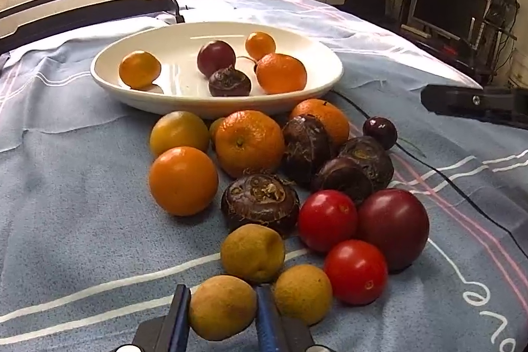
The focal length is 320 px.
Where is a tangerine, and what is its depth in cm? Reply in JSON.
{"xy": [184, 180], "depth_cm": 15.8}
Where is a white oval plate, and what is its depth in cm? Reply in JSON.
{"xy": [181, 88], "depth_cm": 28.2}
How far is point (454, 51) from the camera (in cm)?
83.5
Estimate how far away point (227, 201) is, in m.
0.164
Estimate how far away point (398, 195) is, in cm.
13.8
